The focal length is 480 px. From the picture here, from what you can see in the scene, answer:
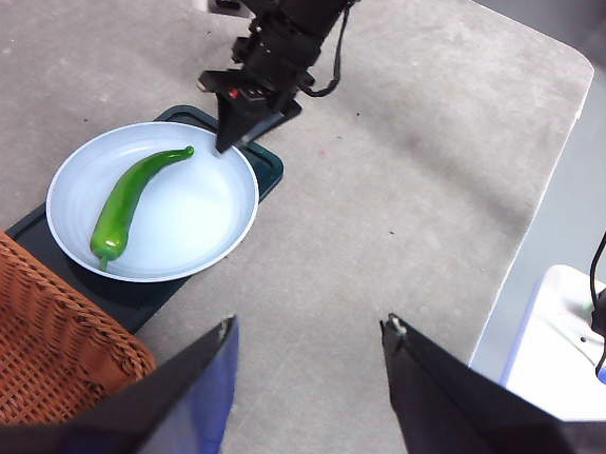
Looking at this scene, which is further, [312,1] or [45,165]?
[45,165]

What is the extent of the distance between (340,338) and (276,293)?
0.247 ft

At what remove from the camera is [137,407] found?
0.273 ft

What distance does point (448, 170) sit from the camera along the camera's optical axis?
1.916 ft

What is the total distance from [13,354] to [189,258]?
0.16m

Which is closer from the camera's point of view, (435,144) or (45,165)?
(45,165)

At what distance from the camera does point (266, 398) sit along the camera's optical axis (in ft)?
1.34

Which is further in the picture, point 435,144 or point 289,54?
point 435,144

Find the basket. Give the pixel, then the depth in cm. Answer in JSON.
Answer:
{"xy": [41, 346], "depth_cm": 40.0}

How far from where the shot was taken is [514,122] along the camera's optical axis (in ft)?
2.12

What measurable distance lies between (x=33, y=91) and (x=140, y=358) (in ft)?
1.29

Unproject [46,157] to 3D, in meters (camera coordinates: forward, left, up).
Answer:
(0.522, 0.274, 0.074)

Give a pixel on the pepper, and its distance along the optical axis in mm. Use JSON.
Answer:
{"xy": [132, 201], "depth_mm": 474}

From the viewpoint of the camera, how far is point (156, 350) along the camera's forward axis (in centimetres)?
42.0

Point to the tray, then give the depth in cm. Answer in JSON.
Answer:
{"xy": [268, 160], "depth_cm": 55.0}

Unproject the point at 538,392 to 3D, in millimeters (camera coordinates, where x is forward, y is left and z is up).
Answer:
(454, -225, -159)

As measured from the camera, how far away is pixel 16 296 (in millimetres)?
401

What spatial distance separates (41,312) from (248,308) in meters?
0.17

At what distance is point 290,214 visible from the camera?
51.9 centimetres

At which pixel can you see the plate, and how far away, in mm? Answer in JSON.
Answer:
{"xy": [220, 251], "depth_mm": 464}

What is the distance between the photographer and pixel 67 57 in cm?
61.1
